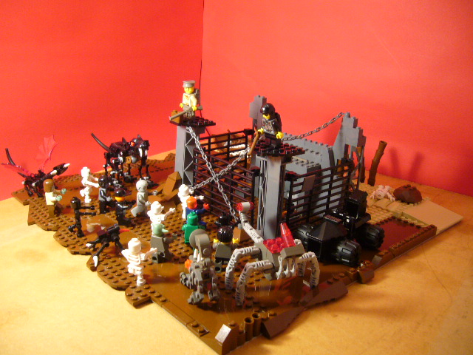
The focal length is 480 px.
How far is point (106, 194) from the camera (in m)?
0.526
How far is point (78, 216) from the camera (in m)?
0.462
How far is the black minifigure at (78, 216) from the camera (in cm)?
47.4
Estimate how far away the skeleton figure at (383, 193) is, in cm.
62.7
